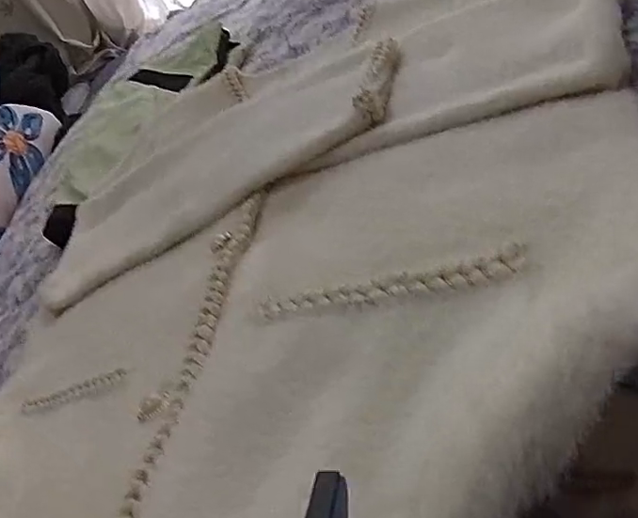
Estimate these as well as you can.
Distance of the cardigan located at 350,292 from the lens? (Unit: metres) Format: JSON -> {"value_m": 0.27}
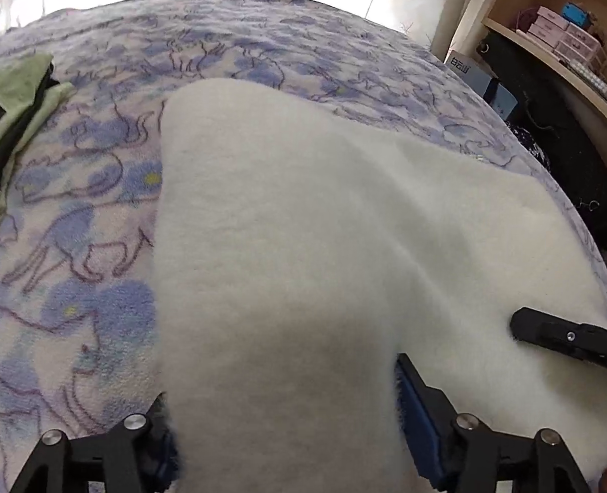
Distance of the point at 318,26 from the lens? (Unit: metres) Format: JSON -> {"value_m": 0.57}
